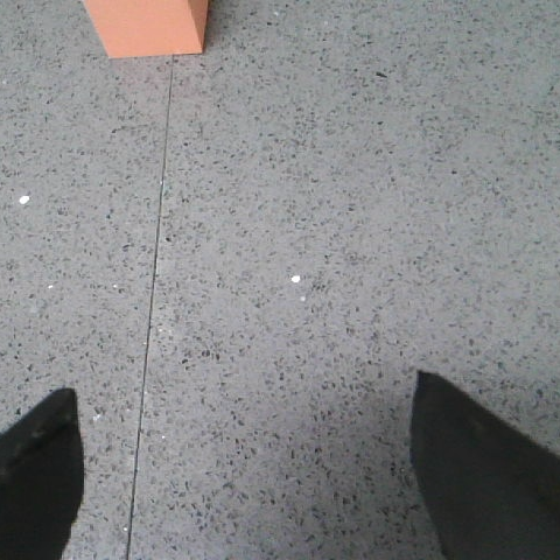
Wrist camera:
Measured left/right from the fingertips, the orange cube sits 65 mm left.
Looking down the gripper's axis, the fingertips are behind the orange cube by 271 mm.
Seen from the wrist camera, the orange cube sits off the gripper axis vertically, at 83 mm up.
